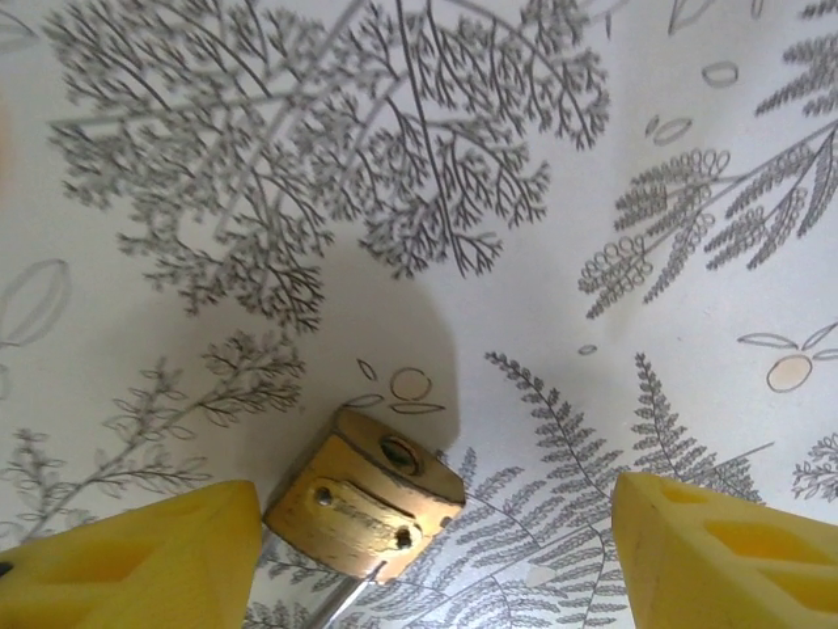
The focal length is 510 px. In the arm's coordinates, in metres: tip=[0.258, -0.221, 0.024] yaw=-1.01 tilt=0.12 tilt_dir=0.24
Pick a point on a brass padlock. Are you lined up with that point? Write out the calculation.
Brass padlock: at (364, 495)
Spot straight below the gripper: (433, 502)
Gap right in the image ≈ -0.013 m
Gap up in the image ≈ 0.004 m
Image right, in the arm's axes = (cos(yaw), sin(yaw)) = (cos(-1.01), sin(-1.01)) = (0.532, -0.847)
Image up, in the arm's axes = (-sin(yaw), cos(yaw)) = (0.847, 0.532)
Move = gap right * image right + gap up * image up = -0.013 * (0.532, -0.847) + 0.004 * (0.847, 0.532) = (-0.004, 0.013) m
Goal = tip + move = (0.258, -0.221) + (-0.004, 0.013) = (0.254, -0.208) m
Distance to move = sqrt((-0.004)^2 + 0.013^2) = 0.014 m
Lined up (within 0.02 m)? 0.014 < 0.02, so yes
